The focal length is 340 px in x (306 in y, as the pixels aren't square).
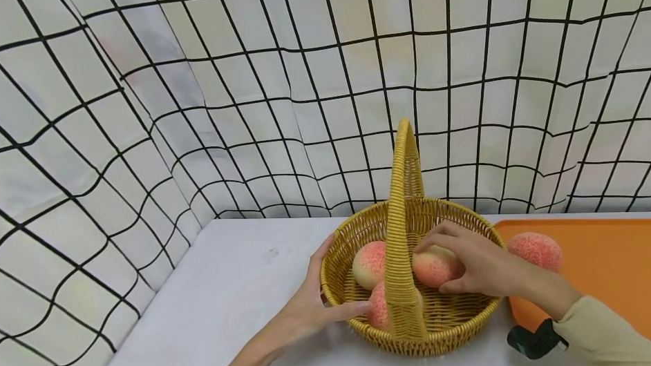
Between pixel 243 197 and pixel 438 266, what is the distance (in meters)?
0.434

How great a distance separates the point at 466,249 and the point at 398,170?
0.570 feet

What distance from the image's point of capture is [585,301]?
29.1 cm

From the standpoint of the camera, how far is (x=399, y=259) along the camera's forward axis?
27.8cm

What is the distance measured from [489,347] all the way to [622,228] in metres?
0.318

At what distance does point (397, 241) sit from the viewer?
27.4cm

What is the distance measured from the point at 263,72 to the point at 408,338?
45.1cm

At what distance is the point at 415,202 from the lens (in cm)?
53.9

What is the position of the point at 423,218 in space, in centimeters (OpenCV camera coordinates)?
(16.4, 6.6, 54.7)

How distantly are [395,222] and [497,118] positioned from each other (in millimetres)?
337

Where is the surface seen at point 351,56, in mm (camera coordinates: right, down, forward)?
(37, -198, 472)

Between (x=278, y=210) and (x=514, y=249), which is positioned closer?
(x=514, y=249)

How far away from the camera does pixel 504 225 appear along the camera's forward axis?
1.703ft

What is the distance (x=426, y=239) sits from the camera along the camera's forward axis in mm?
439

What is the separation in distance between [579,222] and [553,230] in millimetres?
63

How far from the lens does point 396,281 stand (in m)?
0.283

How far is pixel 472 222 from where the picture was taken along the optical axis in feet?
1.591

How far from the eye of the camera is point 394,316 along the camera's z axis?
12.61 inches

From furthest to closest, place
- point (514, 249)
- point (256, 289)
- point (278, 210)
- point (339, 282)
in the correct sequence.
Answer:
point (278, 210) → point (256, 289) → point (339, 282) → point (514, 249)

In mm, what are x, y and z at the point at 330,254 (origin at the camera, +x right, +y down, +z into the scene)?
(9, 115, 496)

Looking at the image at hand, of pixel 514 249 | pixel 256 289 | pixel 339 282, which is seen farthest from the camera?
pixel 256 289
